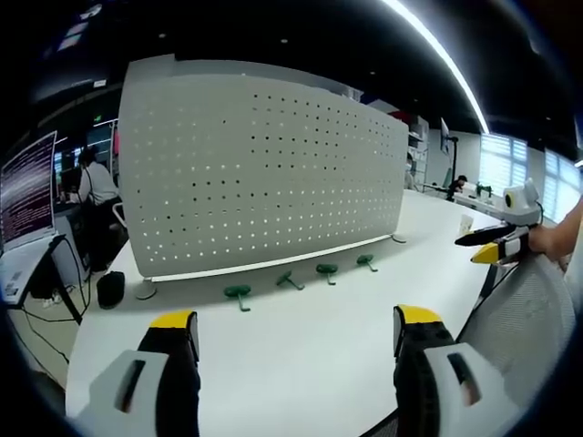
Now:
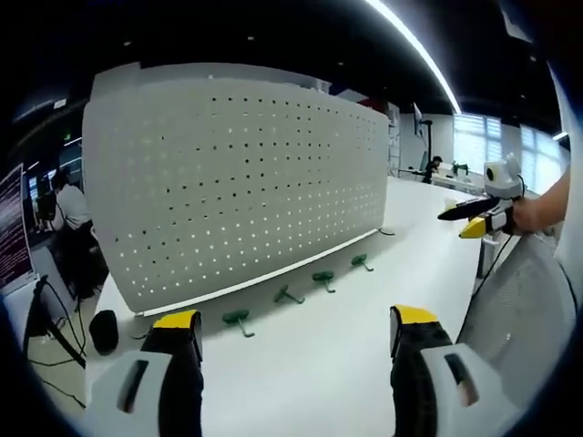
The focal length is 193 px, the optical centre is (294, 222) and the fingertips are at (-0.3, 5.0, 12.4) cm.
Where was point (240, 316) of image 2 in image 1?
[241, 292]
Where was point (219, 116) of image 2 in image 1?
[248, 111]
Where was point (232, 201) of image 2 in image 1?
[249, 187]
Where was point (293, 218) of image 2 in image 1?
[305, 210]
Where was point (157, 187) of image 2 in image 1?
[182, 165]
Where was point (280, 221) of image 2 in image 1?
[292, 212]
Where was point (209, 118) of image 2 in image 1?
[239, 112]
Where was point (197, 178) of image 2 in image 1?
[219, 162]
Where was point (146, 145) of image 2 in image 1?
[177, 128]
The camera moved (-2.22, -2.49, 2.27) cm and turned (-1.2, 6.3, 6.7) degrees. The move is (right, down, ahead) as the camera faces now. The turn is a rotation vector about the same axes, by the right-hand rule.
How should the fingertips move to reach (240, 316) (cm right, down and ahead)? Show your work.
In image 1: (241, 292)
Lens distortion: too large to triangulate
Depth by eye: about 27.1 cm
Right of the camera: about -8.5 cm
Down from the camera: about 14.9 cm
Offset = (right, down, depth) - fingertips = (-8.5, 14.9, 27.1) - (-0.3, 5.0, 12.4) = (-8.2, 9.9, 14.7) cm
Between the fingers? no
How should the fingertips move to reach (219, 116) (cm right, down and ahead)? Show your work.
In image 1: (248, 111)
Lens distortion: too large to triangulate
Depth by eye: about 24.3 cm
Right of the camera: about -11.1 cm
Down from the camera: about -15.8 cm
Offset = (right, down, depth) - fingertips = (-11.1, -15.8, 24.3) - (-0.3, 5.0, 12.4) = (-10.8, -20.8, 11.9) cm
Between the fingers? no
